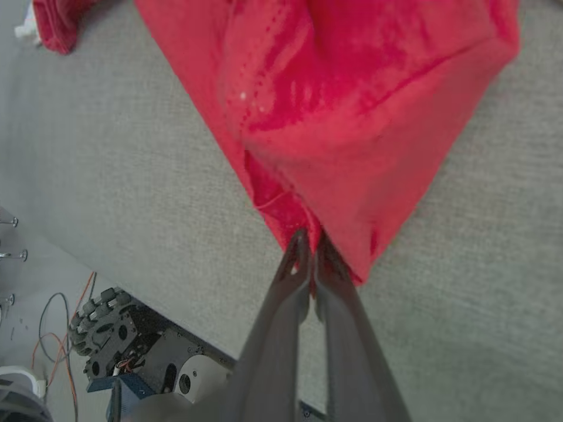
How far is point 525,197 from me, looking through this camera? In cm, please. Number only.
=> 8.0
Tell me if point 466,303 is farther away than point 136,346.
=> no
For point 410,288 and point 70,38, whose distance to the camera is larger?
=> point 70,38
Say which is nearer to the lens: point 177,278 or point 187,366.
=> point 177,278
